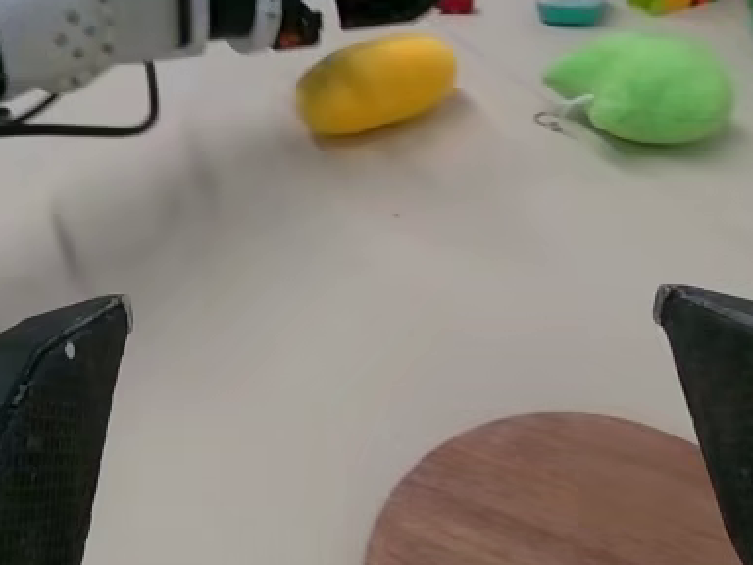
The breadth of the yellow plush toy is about 54 millimeters.
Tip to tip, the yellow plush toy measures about 107 millimeters.
